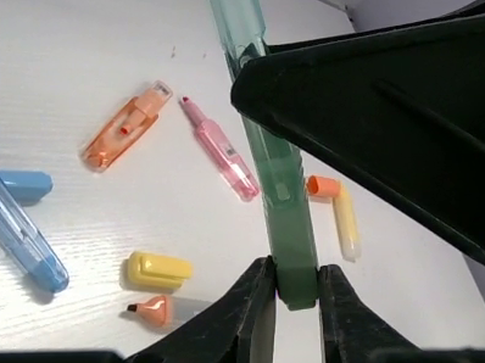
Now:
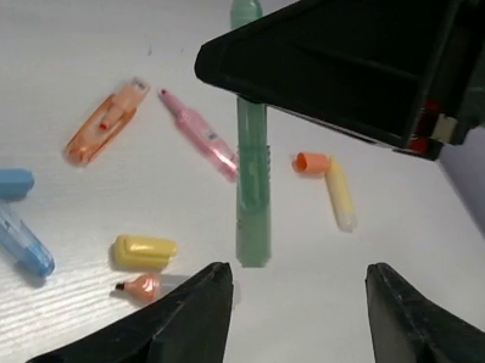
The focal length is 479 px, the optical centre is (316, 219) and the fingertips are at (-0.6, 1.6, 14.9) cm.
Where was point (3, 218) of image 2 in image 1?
[18, 225]
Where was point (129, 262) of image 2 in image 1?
[143, 281]
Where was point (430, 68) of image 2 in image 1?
out of view
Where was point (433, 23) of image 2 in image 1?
out of view
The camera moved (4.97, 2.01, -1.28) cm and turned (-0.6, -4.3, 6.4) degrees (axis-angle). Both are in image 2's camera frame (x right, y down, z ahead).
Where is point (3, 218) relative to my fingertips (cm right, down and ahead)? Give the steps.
In image 1: (18, 225)
Lens distortion: small
Corrected for the turn = (18, 225) rotated by (0.6, 4.3, -6.4) degrees = (68, 250)
Disparity in x = 68 - 3 = 65 px
Pixels from centre = 68 - 316 = -248 px
Depth = (focal length * move right - pixels from centre * move ahead) / disparity = (479 * 4.97 - (-248) * (-1.28)) / 65 = (2380.63 - 317.44) / 65 = 2063.19 / 65 = 31.7 cm
Right of the camera: about -21.1 cm
Down from the camera: about 0.0 cm
From the fingertips = (right, down, depth) - fingertips = (-21.1, 0.0, 31.7) - (-0.6, 1.6, 14.9) = (-20.5, -1.6, 16.8) cm
Between the fingers? no
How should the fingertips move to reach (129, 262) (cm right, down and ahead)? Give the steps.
In image 1: (143, 281)
Lens distortion: small
Corrected for the turn = (143, 281) rotated by (0.6, 4.3, -6.4) degrees = (190, 291)
Disparity in x = 190 - 129 = 61 px
Pixels from centre = 190 - 316 = -126 px
Depth = (focal length * move right - pixels from centre * move ahead) / disparity = (479 * 4.97 - (-126) * (-1.28)) / 61 = (2380.63 - 161.28) / 61 = 2219.35 / 61 = 36.4 cm
Right of the camera = (x - centre x) * depth / focal length = (129 - 316) * 36.4 / 479 = -14.2 cm
Down from the camera = (y - centre y) * depth / focal length = (262 - 219) * 36.4 / 479 = 3.3 cm
From the fingertips = (right, down, depth) - fingertips = (-14.2, 3.3, 36.4) - (-0.6, 1.6, 14.9) = (-13.6, 1.7, 21.5) cm
Between the fingers? no
